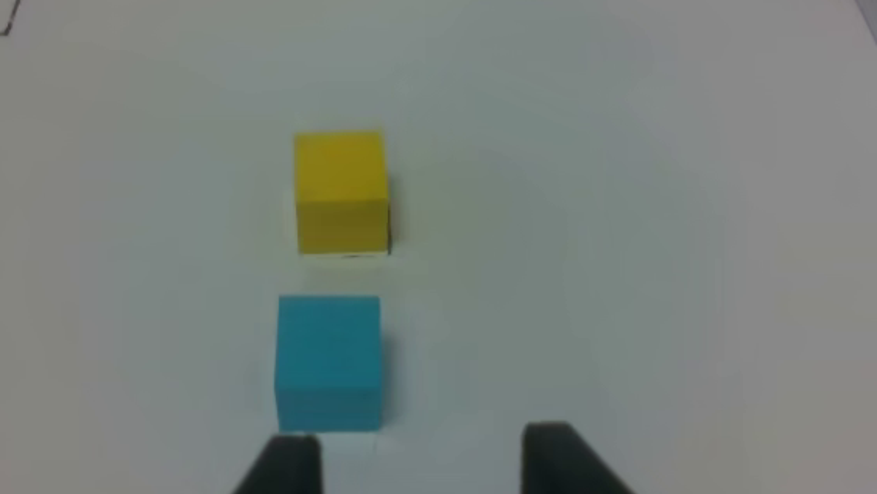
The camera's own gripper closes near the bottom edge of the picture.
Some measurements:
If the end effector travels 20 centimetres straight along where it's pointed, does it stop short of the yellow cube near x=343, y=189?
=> yes
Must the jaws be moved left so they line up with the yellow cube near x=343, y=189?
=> yes
